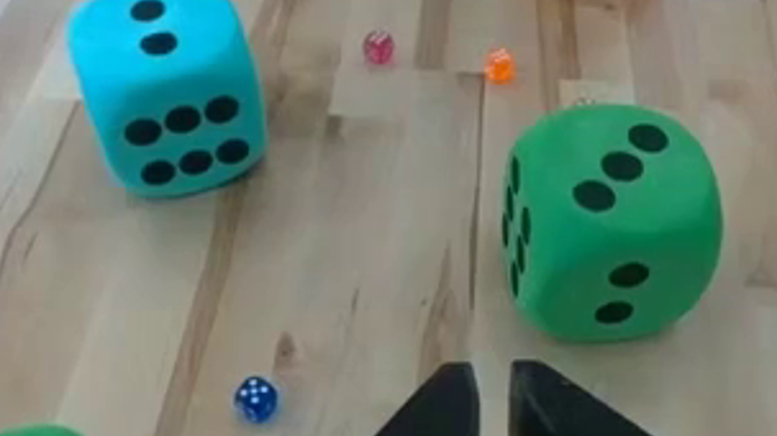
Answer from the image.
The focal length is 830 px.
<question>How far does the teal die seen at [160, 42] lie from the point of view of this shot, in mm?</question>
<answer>387 mm.</answer>
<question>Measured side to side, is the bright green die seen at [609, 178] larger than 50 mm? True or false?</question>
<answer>True.</answer>
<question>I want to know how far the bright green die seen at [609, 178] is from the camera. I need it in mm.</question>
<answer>337 mm.</answer>
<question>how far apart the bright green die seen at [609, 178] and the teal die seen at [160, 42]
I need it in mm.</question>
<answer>215 mm.</answer>
